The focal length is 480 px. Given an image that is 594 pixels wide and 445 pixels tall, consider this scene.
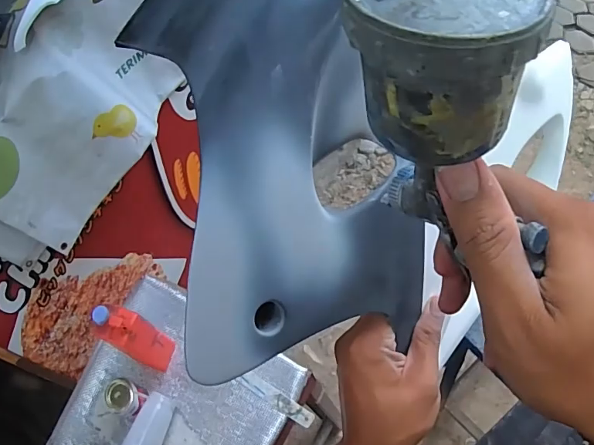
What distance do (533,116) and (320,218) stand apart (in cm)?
30.9

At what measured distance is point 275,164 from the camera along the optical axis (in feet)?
0.887

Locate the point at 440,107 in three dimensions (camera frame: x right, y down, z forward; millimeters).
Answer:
(41, -36, 137)

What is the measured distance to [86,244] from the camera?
1105 mm

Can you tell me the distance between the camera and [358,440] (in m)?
0.349

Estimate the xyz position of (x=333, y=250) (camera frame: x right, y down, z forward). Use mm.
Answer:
(24, 18, 303)

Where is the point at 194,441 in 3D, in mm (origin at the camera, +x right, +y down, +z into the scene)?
(-226, 417, 867)

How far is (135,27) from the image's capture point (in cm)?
27.7

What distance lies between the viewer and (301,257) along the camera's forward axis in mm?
289

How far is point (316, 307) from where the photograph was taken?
0.301 meters

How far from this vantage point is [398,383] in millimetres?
342

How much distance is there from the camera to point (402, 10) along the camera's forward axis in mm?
117

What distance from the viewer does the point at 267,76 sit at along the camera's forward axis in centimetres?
26.3
